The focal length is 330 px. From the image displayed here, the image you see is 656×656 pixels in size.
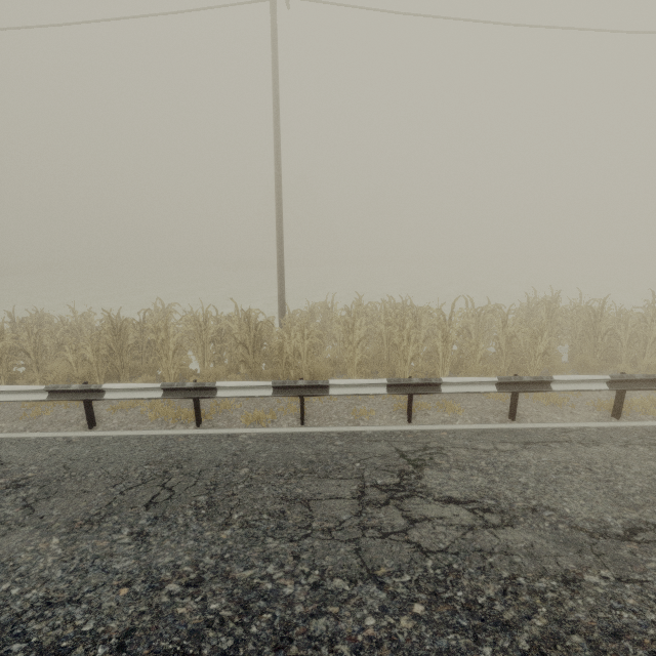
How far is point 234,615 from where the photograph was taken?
110 inches

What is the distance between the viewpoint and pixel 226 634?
265cm

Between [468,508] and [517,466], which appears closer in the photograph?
[468,508]

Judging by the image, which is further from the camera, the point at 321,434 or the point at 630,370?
the point at 630,370

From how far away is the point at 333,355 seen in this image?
29.2 ft

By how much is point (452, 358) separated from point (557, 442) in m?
3.38

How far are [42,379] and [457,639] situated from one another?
33.0 feet

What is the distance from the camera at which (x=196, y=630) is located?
2.68m

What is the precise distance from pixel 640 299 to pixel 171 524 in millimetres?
29648

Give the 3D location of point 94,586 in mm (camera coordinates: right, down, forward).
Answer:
(-2172, 2410, 3055)

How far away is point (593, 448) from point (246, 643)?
5.46 metres

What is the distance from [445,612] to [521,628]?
584 millimetres

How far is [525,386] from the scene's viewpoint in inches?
233

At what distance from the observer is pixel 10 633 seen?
268 cm

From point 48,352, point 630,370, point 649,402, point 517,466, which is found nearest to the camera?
point 517,466

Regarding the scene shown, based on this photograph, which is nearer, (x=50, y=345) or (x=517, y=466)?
(x=517, y=466)

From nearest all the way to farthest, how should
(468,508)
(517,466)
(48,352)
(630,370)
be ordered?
(468,508), (517,466), (630,370), (48,352)

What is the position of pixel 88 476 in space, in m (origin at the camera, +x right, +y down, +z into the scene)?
(-3.38, 2.09, 4.64)

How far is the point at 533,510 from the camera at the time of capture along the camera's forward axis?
12.7 ft

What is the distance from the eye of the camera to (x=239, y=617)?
2777mm

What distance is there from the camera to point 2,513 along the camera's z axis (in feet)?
13.0
